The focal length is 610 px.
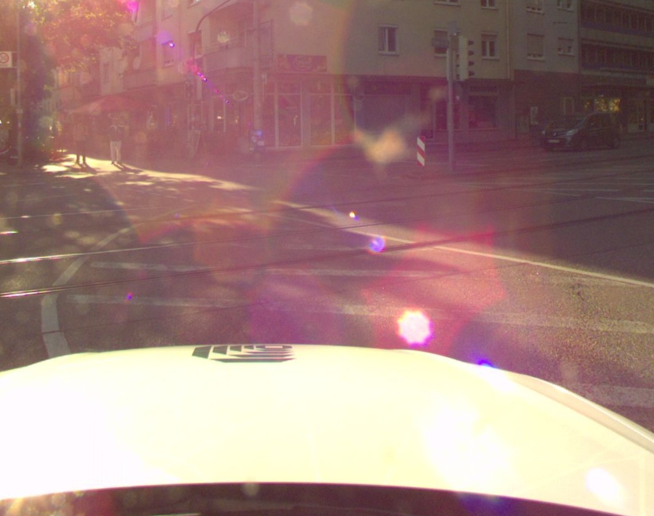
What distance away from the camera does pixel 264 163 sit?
23.1 m

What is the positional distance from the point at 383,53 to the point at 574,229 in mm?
22180

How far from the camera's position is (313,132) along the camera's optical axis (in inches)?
1090

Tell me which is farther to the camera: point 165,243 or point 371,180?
point 371,180

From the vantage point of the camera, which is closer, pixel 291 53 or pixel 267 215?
pixel 267 215

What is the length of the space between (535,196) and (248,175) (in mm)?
8213

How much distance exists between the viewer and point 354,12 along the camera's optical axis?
90.8 feet

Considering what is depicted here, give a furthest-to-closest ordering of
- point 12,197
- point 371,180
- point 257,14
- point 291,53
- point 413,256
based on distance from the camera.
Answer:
point 291,53 > point 257,14 > point 371,180 > point 12,197 > point 413,256

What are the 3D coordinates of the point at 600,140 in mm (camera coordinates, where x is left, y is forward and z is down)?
(-11932, 28815, -5305)

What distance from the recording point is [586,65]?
4001 cm

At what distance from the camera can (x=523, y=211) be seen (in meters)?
10.7

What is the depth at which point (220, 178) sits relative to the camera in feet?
54.7

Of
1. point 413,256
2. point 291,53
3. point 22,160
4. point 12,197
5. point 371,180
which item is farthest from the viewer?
point 291,53

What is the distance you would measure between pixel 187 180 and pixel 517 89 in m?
24.3

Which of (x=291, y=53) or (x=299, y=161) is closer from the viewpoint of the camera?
(x=299, y=161)

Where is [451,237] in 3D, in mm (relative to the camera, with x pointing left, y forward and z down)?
(-1552, 8421, -302)

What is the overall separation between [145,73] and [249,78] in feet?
48.1

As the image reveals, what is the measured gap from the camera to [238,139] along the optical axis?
2601 cm

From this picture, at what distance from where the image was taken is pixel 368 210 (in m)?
10.6

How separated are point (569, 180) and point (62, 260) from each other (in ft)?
40.6

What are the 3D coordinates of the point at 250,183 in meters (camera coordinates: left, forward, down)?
(1.95, 15.24, -1.82)

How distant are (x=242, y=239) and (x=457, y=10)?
2749cm

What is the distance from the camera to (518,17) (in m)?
34.2
